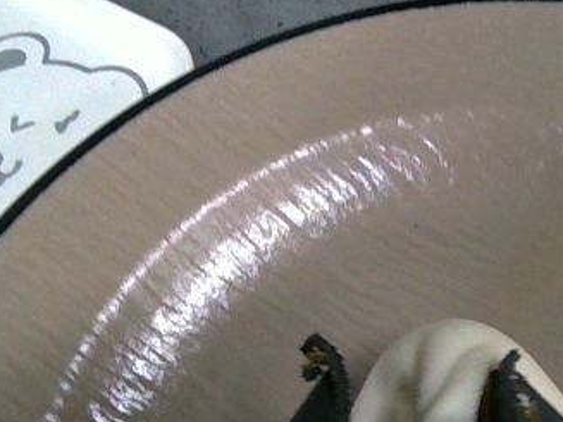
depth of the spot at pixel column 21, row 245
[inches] 5.9 inches
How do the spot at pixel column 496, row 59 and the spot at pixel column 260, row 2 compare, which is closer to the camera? the spot at pixel column 496, row 59
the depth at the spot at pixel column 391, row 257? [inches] 6.2 inches
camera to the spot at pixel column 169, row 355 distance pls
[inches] 6.0 inches
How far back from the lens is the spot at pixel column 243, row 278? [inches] 6.3 inches
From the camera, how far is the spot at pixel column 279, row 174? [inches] 6.5 inches
